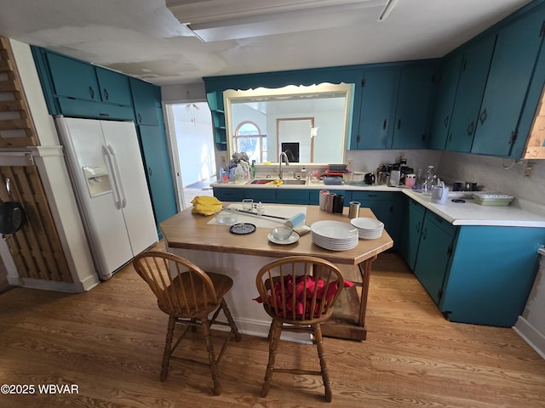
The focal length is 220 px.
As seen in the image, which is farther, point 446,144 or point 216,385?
point 446,144

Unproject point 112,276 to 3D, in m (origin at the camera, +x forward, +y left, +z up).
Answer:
(2.55, 1.85, -0.84)

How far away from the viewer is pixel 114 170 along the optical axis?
2.51m

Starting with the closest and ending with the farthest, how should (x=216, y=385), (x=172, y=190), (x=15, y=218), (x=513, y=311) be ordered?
(x=216, y=385) < (x=513, y=311) < (x=15, y=218) < (x=172, y=190)

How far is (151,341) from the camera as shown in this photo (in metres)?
1.73

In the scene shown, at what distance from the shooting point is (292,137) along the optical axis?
7320 millimetres

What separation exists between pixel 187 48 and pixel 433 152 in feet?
10.6

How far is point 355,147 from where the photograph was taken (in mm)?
2996

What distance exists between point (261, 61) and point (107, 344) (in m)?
3.04

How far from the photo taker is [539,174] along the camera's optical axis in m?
1.70

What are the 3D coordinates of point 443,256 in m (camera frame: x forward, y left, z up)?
(1.86, -1.44, -0.44)

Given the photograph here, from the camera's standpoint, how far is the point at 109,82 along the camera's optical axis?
102 inches

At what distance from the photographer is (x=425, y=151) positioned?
9.94 ft

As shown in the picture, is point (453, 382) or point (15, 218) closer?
point (453, 382)

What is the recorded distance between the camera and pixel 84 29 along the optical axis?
1.66 meters

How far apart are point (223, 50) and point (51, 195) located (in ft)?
6.90

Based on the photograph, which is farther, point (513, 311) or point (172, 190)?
point (172, 190)

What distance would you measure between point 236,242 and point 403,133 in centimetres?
267

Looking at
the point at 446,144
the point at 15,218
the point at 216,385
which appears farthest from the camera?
the point at 446,144

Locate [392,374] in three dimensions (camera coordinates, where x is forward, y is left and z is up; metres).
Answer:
(1.45, -0.78, -1.12)

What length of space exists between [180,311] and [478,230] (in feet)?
6.93

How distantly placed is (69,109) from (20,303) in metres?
1.95

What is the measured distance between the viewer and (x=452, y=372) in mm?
1447
